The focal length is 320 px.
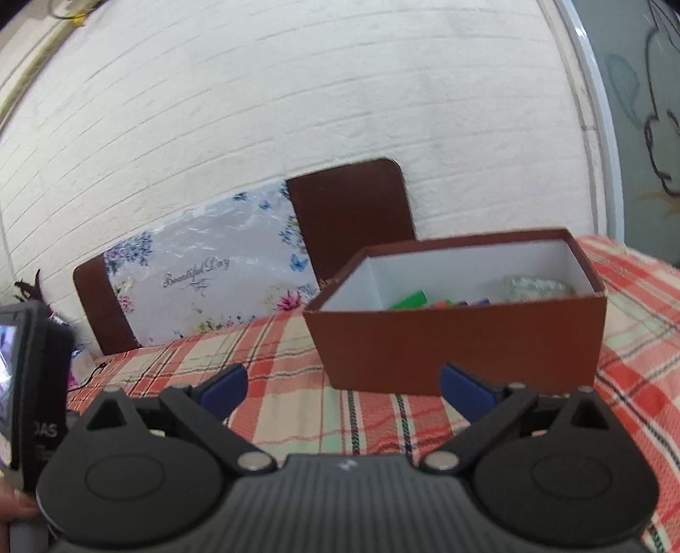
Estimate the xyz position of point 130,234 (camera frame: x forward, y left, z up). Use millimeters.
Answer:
(570, 474, 133)

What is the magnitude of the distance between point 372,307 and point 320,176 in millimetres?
258

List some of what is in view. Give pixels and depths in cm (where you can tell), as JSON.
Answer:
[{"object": "patterned tape roll", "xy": [538, 287], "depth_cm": 32.2}, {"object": "screen", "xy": [6, 383]}, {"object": "brown open box", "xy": [459, 340], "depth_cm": 24.1}]

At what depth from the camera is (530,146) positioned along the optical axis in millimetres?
520

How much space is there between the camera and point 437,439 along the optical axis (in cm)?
23.6

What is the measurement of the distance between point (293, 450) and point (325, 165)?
0.467 metres

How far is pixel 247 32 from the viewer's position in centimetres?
44.1

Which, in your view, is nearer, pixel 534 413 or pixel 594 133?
pixel 534 413

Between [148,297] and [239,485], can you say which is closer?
[239,485]

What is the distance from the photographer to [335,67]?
0.476 m

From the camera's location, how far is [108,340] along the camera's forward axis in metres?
0.636

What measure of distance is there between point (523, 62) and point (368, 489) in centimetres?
75.5

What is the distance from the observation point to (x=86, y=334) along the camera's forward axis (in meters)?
0.643

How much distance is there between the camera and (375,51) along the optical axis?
0.465 meters

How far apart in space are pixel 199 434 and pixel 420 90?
618mm

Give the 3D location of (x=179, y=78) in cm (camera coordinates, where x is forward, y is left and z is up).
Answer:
(46.5, 34.0, 44.0)

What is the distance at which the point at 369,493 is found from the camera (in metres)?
0.048

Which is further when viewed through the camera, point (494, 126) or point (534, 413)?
point (494, 126)
